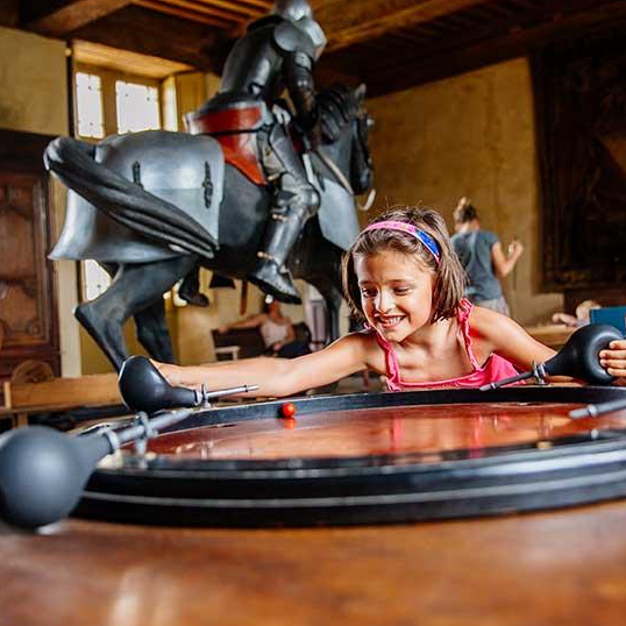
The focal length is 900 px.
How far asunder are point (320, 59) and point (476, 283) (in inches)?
211

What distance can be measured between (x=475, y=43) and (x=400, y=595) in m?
11.7

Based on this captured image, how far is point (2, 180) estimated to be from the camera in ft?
28.2

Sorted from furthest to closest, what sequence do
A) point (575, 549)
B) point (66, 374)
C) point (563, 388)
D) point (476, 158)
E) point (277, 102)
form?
point (476, 158), point (66, 374), point (277, 102), point (563, 388), point (575, 549)

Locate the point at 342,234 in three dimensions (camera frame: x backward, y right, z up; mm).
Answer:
(-5444, 179, 474)

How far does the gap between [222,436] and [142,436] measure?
0.20 meters

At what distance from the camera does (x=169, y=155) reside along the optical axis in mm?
4527

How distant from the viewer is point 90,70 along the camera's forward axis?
428 inches

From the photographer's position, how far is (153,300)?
460 centimetres

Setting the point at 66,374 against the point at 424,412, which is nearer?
the point at 424,412

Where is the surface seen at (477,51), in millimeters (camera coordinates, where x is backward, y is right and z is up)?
(-11583, 2113, 3352)

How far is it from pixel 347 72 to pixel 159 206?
8.53 meters

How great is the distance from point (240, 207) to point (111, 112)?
268 inches

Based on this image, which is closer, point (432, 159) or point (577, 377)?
point (577, 377)

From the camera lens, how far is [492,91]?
1167cm

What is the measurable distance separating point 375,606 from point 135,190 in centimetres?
394

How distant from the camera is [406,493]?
65 centimetres

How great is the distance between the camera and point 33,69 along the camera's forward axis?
907 centimetres

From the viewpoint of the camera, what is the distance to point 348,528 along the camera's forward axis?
0.65 metres

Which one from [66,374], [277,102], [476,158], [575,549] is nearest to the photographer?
[575,549]

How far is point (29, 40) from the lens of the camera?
9.04 m

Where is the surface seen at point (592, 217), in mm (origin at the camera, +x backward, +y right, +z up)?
(-10948, 3397, 1165)

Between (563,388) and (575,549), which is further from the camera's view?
(563,388)
